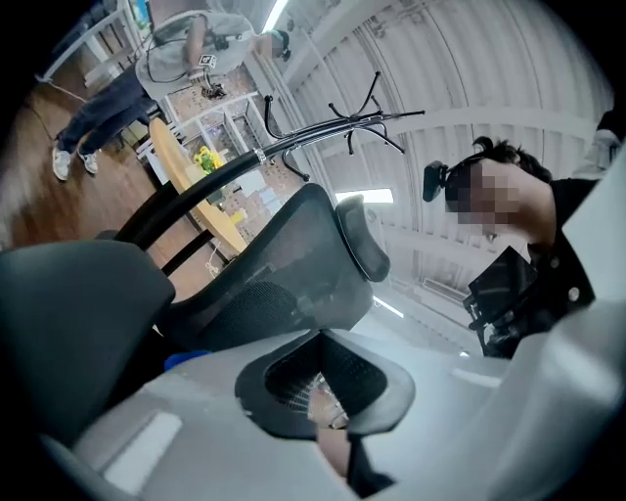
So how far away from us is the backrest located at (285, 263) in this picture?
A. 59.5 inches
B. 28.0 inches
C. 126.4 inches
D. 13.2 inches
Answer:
D
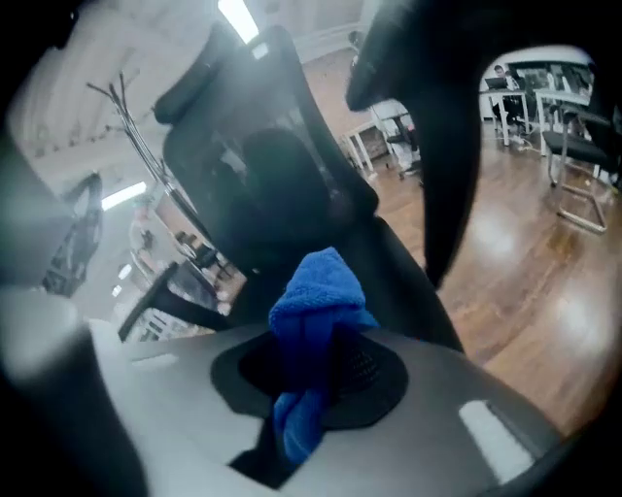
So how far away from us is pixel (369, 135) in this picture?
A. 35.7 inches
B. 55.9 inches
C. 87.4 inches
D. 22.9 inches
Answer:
C
